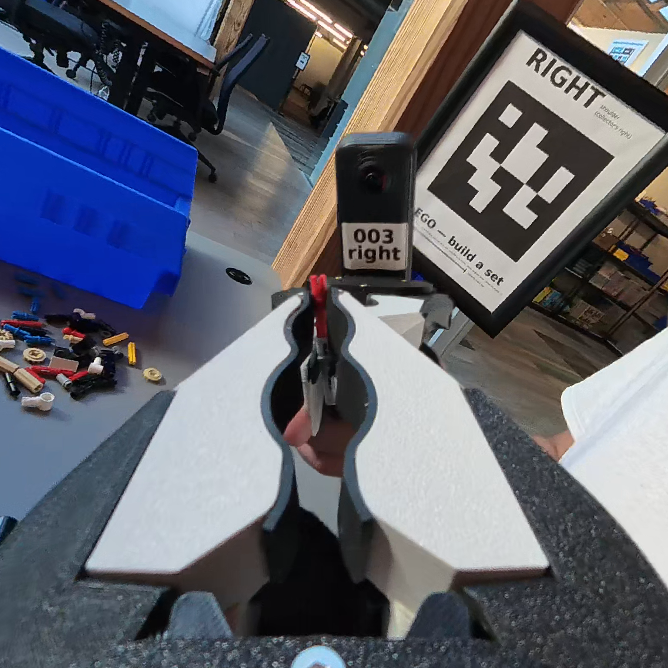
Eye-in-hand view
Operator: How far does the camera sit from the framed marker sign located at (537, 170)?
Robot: 572 millimeters
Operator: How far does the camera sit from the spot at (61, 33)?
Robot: 2592 millimeters
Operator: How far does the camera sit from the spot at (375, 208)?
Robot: 274 millimeters
